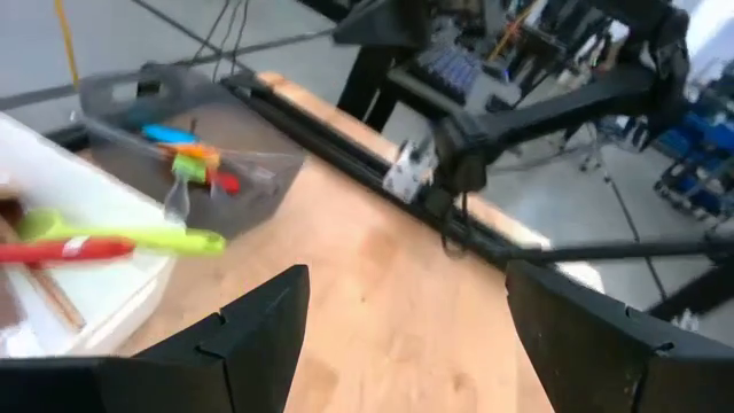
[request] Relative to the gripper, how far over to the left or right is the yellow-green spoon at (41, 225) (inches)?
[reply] 10.2 inches to the left.
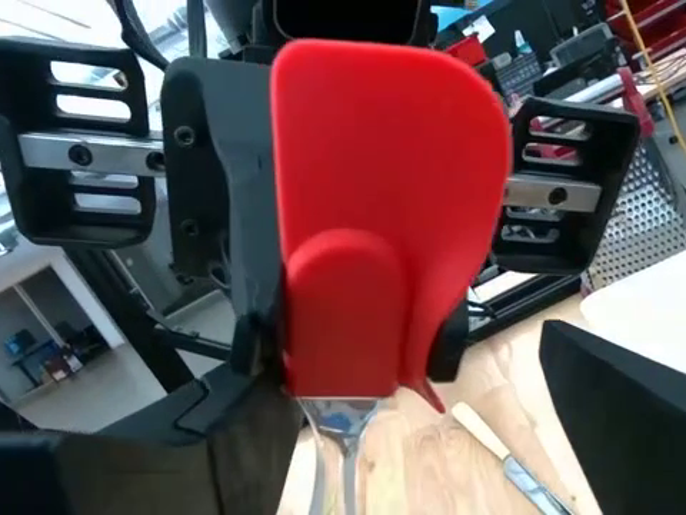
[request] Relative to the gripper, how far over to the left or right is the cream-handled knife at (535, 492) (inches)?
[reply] 4.7 inches to the right.
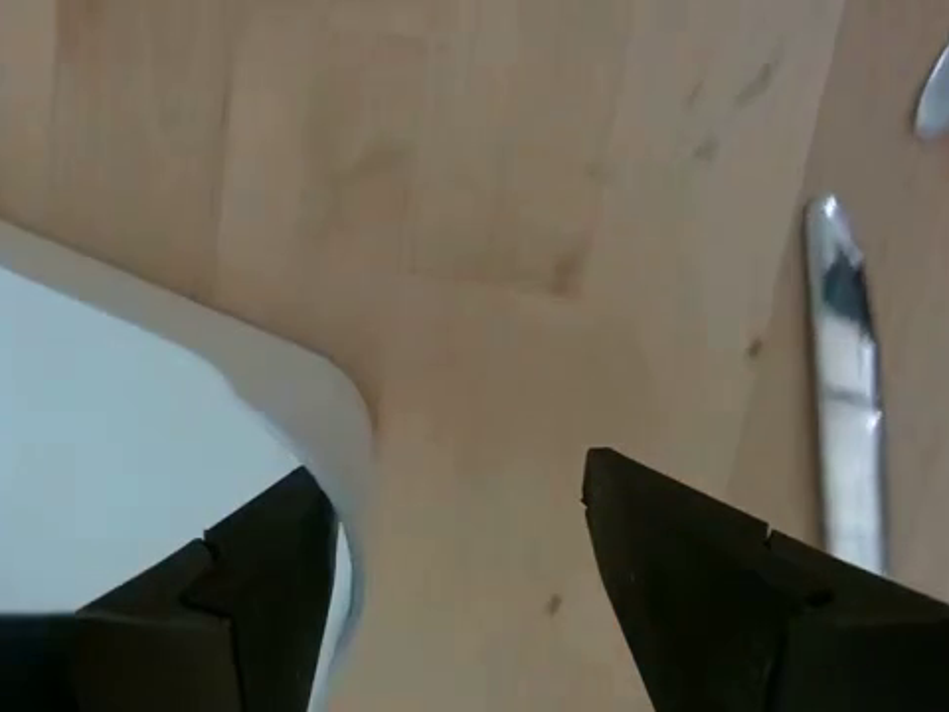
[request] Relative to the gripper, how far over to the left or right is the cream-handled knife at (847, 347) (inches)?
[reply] 3.9 inches to the right.
